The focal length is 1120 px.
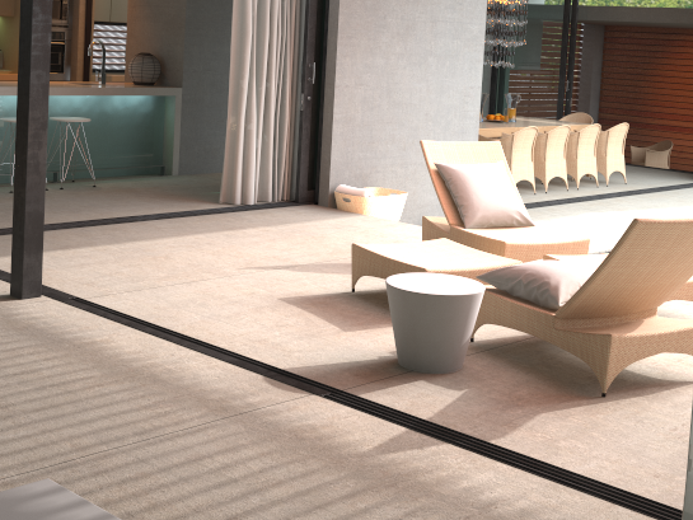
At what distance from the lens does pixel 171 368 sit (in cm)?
513

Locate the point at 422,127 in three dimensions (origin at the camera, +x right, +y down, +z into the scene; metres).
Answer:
(0.75, -1.29, 10.90)

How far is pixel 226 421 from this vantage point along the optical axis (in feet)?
14.8

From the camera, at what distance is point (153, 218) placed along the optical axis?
8949mm

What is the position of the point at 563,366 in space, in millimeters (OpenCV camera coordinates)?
(1058, 512, 5577)

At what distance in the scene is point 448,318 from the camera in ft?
17.2

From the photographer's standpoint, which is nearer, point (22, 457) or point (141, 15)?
point (22, 457)

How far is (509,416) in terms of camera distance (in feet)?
15.8

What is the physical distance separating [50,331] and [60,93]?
5.25 meters

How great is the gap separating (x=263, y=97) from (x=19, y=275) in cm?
407

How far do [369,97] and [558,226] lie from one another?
2697mm

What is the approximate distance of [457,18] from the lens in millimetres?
10999

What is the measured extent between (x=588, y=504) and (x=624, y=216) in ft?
29.9

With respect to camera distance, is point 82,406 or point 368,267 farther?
point 368,267

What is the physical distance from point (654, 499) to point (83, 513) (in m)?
2.04

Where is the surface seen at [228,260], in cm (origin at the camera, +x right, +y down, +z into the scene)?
(-79, -1, 761)

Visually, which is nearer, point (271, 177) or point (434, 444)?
point (434, 444)

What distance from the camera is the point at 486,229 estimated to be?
7.77 metres

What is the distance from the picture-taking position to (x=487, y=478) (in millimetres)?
4084

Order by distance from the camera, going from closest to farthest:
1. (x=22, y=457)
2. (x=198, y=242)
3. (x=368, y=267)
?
(x=22, y=457) < (x=368, y=267) < (x=198, y=242)

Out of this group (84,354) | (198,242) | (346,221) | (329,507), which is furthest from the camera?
(346,221)

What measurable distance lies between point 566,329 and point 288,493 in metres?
1.97

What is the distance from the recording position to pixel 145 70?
1133 cm
